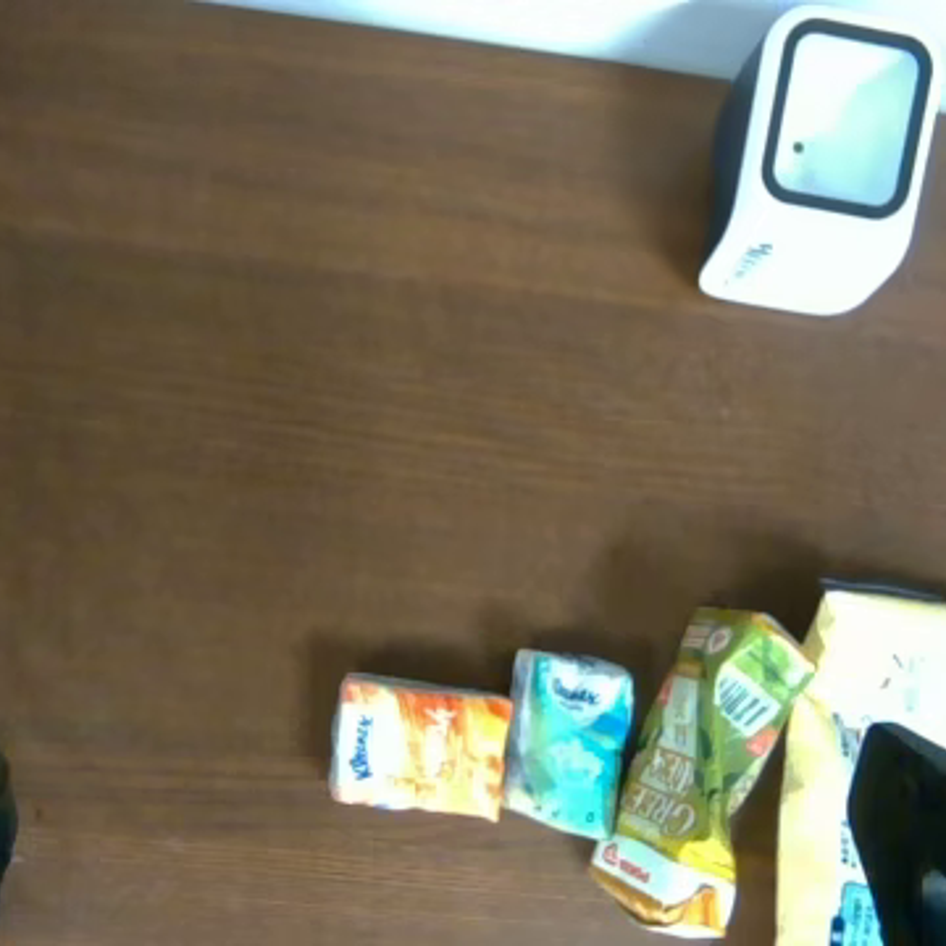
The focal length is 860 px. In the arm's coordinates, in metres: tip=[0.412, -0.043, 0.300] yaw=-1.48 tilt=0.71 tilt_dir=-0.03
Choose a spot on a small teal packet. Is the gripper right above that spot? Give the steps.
Small teal packet: pixel (574, 692)
Going straight down, the gripper lands at: (371, 715)
Offset right in the picture ≈ 0.088 m
Offset up in the picture ≈ 0.010 m
Picture right, in the arm's axes = (cos(yaw), sin(yaw)) = (cos(-1.48), sin(-1.48)) = (0.091, -0.996)
Picture up, in the arm's axes = (-sin(yaw), cos(yaw)) = (0.996, 0.091)
Move = offset right × picture right + offset up × picture up = 0.088 × (0.091, -0.996) + 0.010 × (0.996, 0.091) = (0.018, -0.087) m
Target = tip + move = (0.412, -0.043) + (0.018, -0.087) = (0.430, -0.130) m
Length of the move = √(0.018² + (-0.087)²) = 0.089 m
Lined up (within 0.02 m)? 0.089 ≥ 0.02, so no
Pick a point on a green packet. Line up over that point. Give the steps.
Green packet: pixel (737, 681)
Going straight down, the gripper lands at: (371, 715)
Offset right in the picture ≈ 0.152 m
Offset up in the picture ≈ 0.014 m
Picture right, in the arm's axes = (cos(yaw), sin(yaw)) = (cos(-1.48), sin(-1.48)) = (0.091, -0.996)
Picture up, in the arm's axes = (-sin(yaw), cos(yaw)) = (0.996, 0.091)
Move = offset right × picture right + offset up × picture up = 0.152 × (0.091, -0.996) + 0.014 × (0.996, 0.091) = (0.028, -0.150) m
Target = tip + move = (0.412, -0.043) + (0.028, -0.150) = (0.440, -0.193) m
Length of the move = √(0.028² + (-0.150)²) = 0.153 m
Lined up before the move (within 0.02 m)? 0.153 ≥ 0.02, so no
